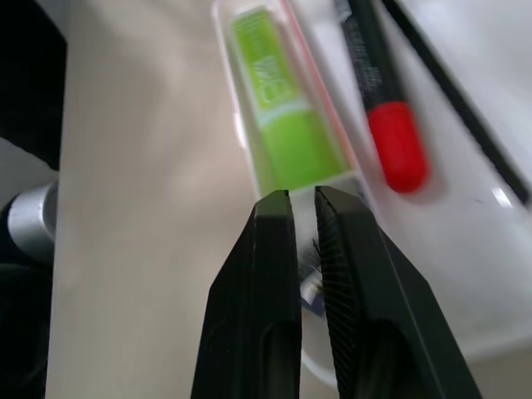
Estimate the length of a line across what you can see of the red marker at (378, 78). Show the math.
Actual size: about 1.4 cm
Edges: (359, 85), (396, 73)
Size in pixels = sqrt((396 - 359)^2 + (85 - 73)^2) = 39 px
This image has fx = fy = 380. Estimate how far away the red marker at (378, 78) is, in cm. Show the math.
Depth = focal length * actual size / size in pixels = 380 * 1.4 / 39 = 13.6 cm
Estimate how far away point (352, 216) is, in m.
0.08
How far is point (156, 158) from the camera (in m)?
0.17
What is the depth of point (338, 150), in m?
0.14
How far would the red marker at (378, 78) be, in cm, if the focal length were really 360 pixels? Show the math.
Depth = focal length * actual size / size in pixels = 360 * 1.4 / 39 = 12.9 cm
